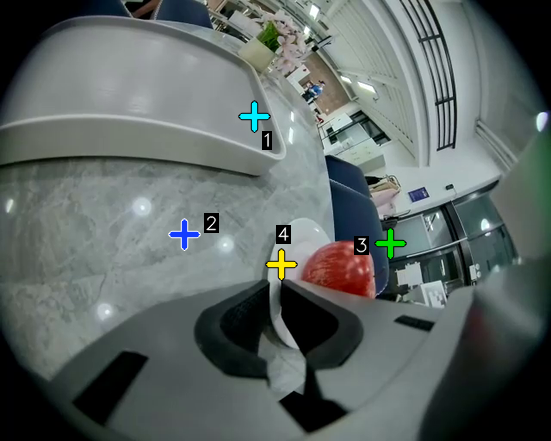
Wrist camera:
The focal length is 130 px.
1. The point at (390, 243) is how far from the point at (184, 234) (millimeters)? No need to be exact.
3794 mm
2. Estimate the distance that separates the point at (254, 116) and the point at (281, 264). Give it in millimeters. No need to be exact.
178 mm
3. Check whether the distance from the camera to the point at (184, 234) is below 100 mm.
Yes
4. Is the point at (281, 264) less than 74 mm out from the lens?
No
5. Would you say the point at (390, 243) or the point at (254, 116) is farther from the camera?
The point at (390, 243)
